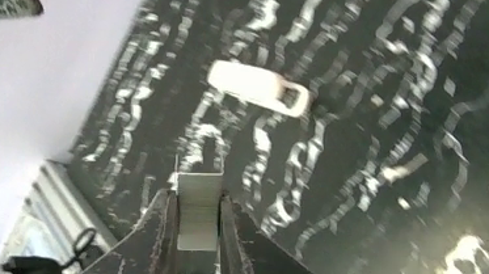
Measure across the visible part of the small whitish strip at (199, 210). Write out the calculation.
Actual size ≈ 2.3 cm
Opposite edges: (199, 173), (199, 251)
Apparent size = 251 - 173 = 78 px
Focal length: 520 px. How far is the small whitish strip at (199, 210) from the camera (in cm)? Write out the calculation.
Depth = focal length × actual size / apparent size = 520 × 2.3 / 78 = 15.3 cm
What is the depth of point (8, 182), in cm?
78.9
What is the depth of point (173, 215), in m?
0.124
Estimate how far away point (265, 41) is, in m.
0.538
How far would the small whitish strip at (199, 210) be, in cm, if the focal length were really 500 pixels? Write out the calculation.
Depth = focal length × actual size / apparent size = 500 × 2.3 / 78 = 14.7 cm
